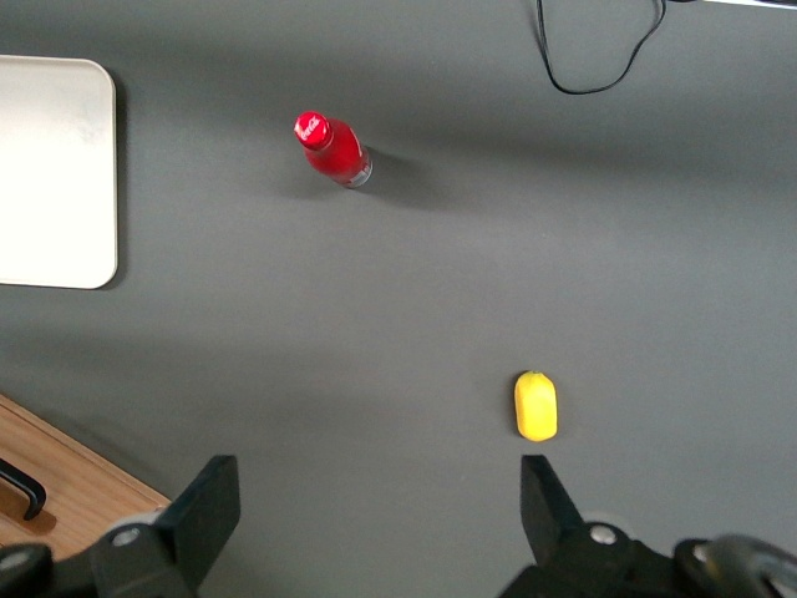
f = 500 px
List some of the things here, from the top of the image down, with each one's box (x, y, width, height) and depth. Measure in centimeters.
1. red bottle: [294, 111, 78, 77], 40.7 cm
2. yellow plastic object: [514, 371, 44, 71], 55.1 cm

